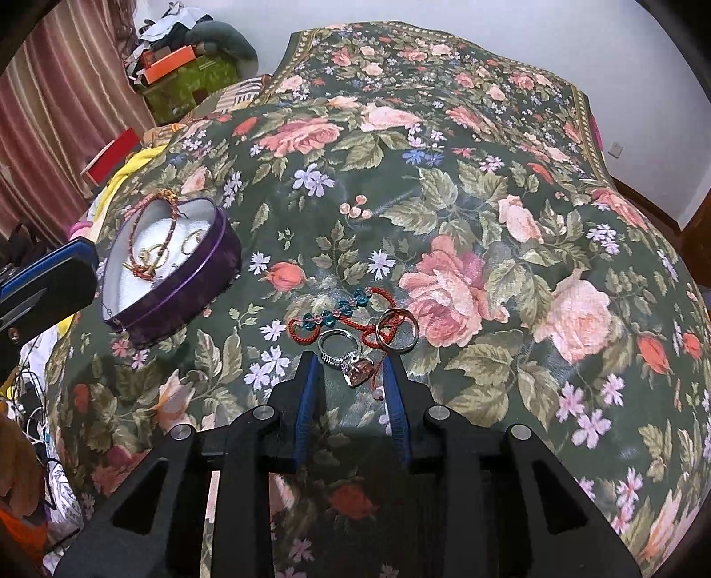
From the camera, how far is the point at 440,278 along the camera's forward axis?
5.33 inches

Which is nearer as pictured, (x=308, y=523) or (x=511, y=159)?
(x=308, y=523)

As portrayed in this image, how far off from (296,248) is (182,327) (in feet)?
0.280

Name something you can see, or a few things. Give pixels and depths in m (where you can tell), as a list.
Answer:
- pink stone [360, 373]: 0.125 m
- floral bedspread [467, 200]: 0.138 m
- plain band ring [407, 347]
- purple heart-shaped box [191, 285]: 0.133 m

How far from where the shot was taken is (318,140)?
177mm

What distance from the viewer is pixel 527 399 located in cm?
8.8

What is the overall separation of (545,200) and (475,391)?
5.19 inches

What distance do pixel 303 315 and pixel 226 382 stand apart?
0.054 m

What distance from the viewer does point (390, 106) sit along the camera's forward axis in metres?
0.203

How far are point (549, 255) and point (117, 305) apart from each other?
25.3cm

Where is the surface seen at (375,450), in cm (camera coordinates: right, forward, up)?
(1.3, 10.8, -6.9)

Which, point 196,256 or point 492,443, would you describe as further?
point 196,256

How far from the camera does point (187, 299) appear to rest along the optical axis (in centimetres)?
13.6

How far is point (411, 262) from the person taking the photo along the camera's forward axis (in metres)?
0.141

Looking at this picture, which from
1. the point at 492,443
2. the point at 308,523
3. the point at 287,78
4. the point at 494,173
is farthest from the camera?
the point at 287,78

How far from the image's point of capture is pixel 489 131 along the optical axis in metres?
0.255

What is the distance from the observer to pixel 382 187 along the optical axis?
0.495 ft

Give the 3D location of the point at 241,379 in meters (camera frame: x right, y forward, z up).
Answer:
(-0.052, 0.125, -0.042)
